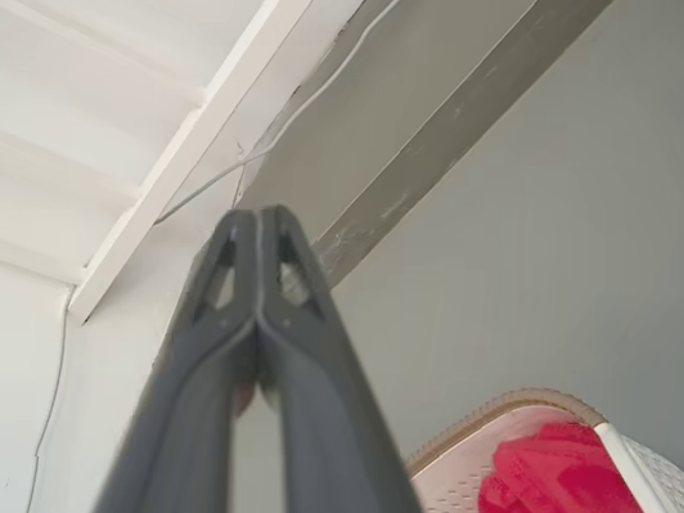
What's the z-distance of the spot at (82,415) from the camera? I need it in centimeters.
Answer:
103.6 cm
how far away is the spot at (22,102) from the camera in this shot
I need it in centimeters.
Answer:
93.6 cm
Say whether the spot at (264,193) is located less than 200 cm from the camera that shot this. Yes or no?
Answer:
yes
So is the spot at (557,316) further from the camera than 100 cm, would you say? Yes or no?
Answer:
no
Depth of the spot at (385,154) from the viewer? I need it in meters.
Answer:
0.771 m
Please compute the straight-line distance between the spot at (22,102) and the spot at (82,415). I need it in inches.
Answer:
21.0 in
